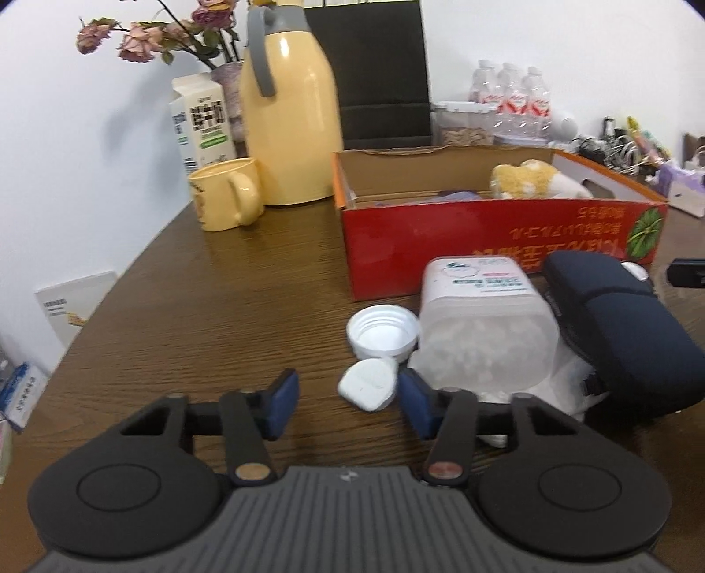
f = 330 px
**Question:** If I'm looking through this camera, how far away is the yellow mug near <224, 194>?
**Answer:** 37.2 cm

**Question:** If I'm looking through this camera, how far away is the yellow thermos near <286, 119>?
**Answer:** 37.8 cm

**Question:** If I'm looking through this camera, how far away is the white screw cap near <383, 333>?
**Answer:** 18.4 cm

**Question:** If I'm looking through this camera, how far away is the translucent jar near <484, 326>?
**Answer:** 13.0 cm

